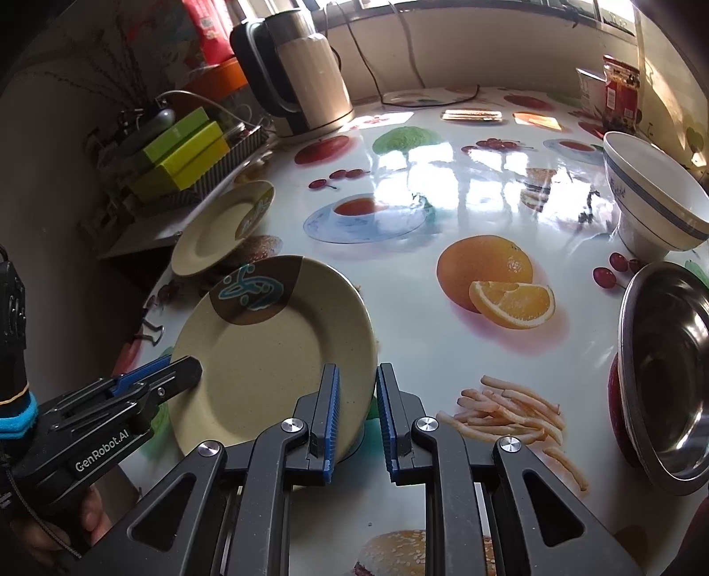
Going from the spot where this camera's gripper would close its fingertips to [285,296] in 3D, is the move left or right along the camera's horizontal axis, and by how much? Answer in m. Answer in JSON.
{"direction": "left", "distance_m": 0.045}

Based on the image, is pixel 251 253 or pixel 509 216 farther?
pixel 251 253

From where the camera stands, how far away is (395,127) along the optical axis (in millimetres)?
325

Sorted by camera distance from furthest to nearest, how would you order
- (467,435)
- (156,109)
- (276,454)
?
1. (156,109)
2. (467,435)
3. (276,454)

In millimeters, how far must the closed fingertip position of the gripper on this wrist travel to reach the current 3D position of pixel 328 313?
39

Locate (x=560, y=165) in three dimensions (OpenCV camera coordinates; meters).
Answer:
(0.215, -0.141, 0.196)

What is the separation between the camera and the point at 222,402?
0.148 m

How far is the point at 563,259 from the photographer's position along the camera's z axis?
5.67 inches

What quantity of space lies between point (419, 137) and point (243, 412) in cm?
34.1

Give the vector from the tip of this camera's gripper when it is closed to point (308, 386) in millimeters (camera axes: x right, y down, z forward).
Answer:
(-25, 8, 7)

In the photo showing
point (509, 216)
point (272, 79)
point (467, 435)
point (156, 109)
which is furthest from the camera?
point (156, 109)

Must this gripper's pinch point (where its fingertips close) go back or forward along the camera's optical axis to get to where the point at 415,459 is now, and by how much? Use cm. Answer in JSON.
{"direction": "back", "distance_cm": 6.1}

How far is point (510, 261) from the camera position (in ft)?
0.514

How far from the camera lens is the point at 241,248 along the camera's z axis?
256 millimetres

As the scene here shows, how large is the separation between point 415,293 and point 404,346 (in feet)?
0.118

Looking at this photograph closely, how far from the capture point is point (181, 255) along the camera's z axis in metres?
0.270

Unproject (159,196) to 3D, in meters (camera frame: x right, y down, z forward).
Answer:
(-0.408, -0.220, 0.434)

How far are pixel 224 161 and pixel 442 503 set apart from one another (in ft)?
1.782

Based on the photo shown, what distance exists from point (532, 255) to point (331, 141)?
0.326m

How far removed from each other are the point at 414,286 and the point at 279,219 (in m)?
0.165

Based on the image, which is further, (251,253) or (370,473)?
(251,253)

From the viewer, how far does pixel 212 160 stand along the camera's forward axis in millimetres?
431

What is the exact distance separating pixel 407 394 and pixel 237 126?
600 mm

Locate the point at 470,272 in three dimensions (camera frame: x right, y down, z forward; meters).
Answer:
(0.075, -0.018, 0.162)

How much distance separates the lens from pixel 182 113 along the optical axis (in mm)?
406

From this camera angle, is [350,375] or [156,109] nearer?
[350,375]

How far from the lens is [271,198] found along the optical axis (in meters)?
0.255
